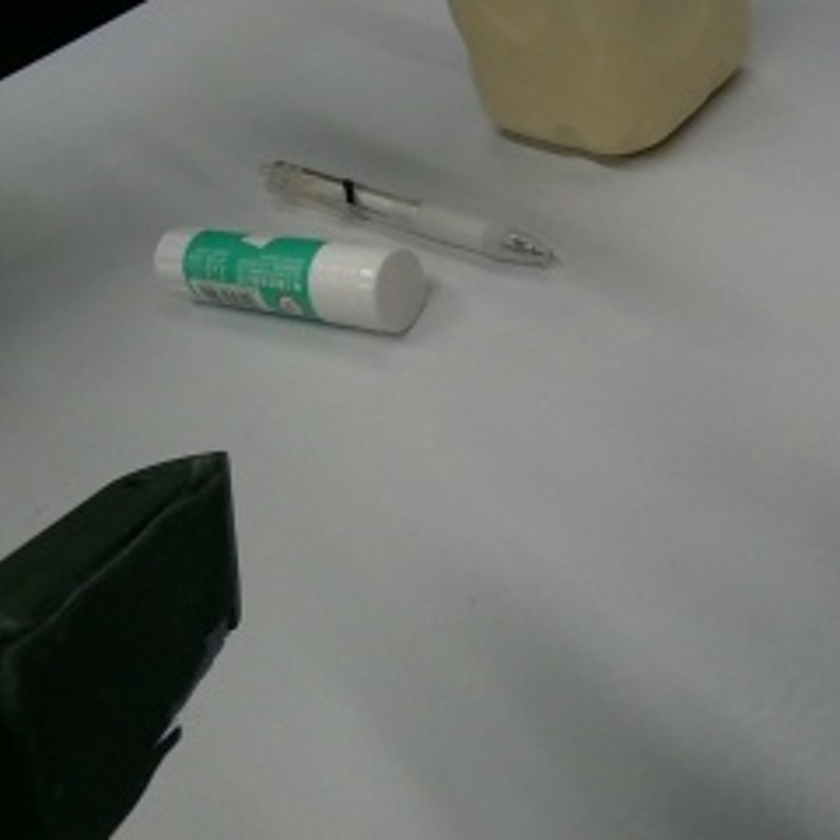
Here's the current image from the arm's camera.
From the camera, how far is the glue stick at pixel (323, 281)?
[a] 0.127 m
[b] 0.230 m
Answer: [b] 0.230 m
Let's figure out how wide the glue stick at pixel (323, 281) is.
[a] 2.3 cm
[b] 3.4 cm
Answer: [a] 2.3 cm
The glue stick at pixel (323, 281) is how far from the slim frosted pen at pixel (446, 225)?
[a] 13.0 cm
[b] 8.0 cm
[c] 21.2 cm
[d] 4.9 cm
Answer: [d] 4.9 cm
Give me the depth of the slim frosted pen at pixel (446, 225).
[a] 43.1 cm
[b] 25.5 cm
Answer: [b] 25.5 cm
